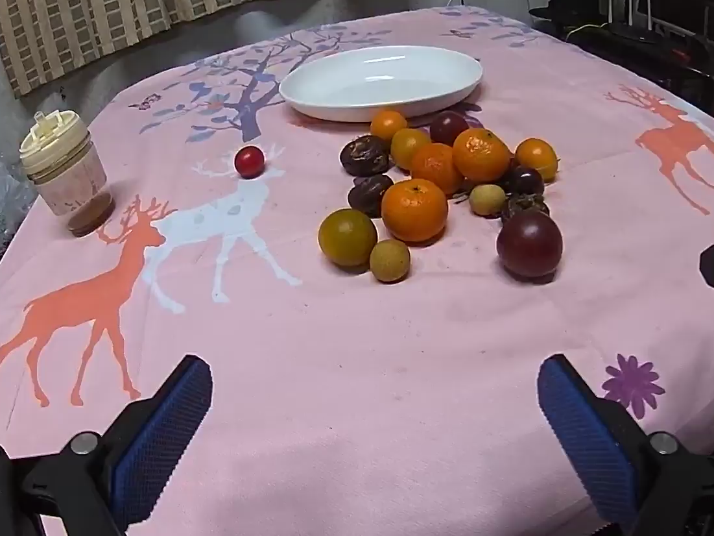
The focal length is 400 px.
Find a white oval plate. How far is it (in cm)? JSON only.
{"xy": [348, 86], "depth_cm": 51.0}
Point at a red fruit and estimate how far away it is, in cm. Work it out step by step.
Location: (528, 239)
Endpoints: (529, 209), (529, 278)
Size in pixels = 278 - 209 = 69 px
Actual size ≈ 4.1 cm
Depth = focal length * actual size / size in pixels = 400 * 4.1 / 69 = 23.8 cm
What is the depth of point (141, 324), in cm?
24.5
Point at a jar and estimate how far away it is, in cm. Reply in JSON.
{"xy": [60, 159], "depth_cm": 28.8}
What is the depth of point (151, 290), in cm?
26.9
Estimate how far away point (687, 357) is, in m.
0.160
